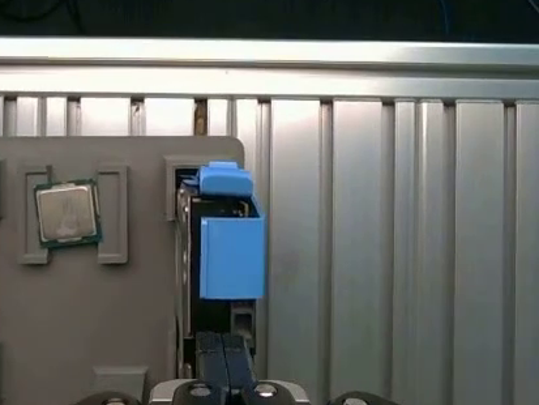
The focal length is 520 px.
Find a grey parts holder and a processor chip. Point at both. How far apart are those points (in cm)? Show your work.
Grey parts holder: pixel (80, 319), depth ≈ 31.6 cm
Processor chip: pixel (68, 204), depth ≈ 30.3 cm
Difference across the image ≈ 7.2 cm
Depth difference = 31.6 - 30.3 = 1.3 cm
Total distance = √(difference across the image² + depth difference²) = √(7.2² + 1.3²) = 7.3 cm
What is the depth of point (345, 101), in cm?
33.0
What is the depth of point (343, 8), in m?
1.163
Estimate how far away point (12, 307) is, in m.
0.315
